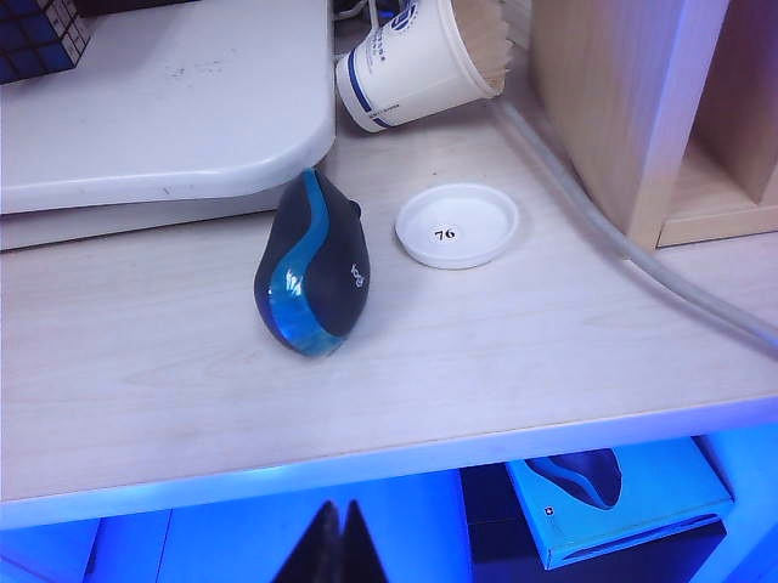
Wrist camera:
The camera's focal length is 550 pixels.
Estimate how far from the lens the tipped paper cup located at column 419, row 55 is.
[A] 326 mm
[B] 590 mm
A
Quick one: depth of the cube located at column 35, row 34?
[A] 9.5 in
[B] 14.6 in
B
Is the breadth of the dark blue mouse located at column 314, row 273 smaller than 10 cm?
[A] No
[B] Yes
B
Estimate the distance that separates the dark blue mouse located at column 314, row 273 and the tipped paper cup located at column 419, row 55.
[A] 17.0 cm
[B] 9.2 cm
A
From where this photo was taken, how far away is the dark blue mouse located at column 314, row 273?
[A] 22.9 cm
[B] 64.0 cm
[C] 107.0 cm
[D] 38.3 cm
A
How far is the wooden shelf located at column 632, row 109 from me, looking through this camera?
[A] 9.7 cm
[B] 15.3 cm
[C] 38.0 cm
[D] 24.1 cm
D
